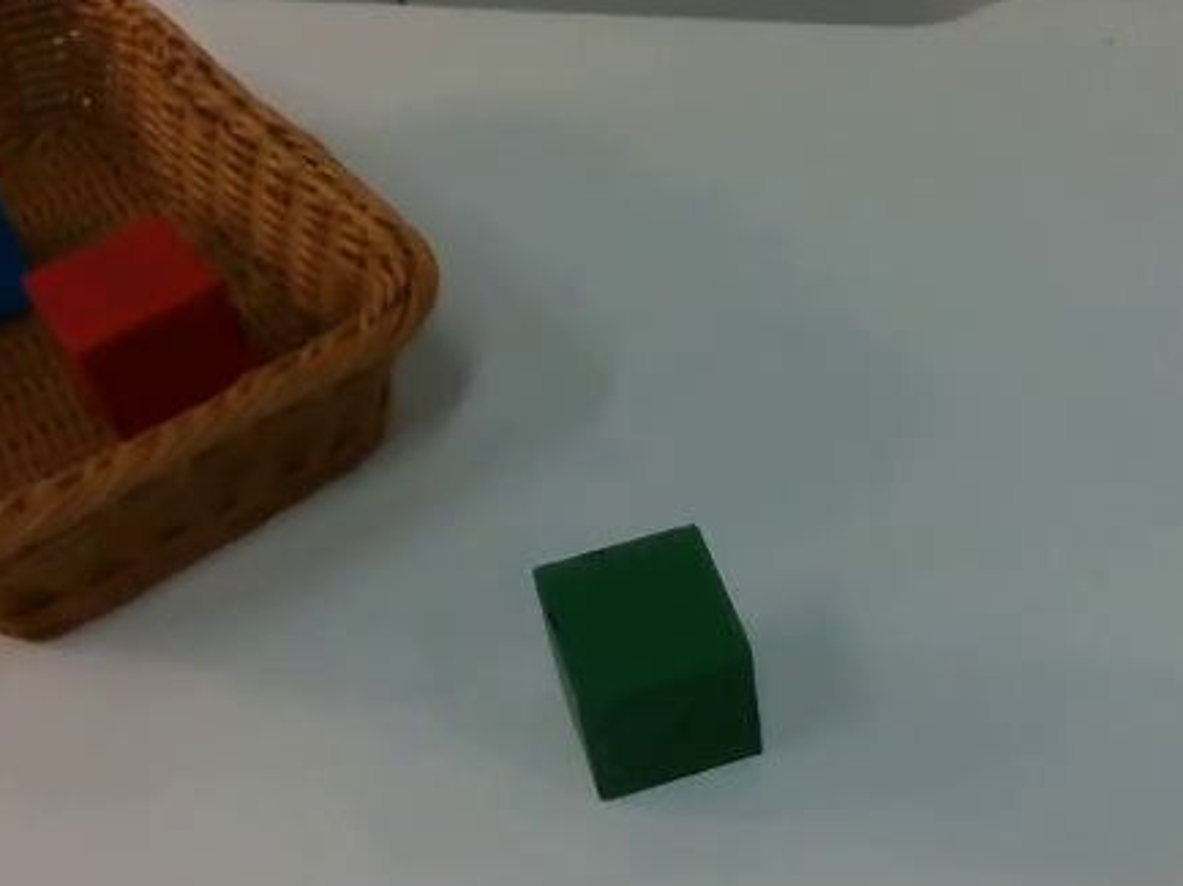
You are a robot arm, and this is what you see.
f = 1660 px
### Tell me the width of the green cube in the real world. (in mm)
In reality, the green cube is 50 mm wide.

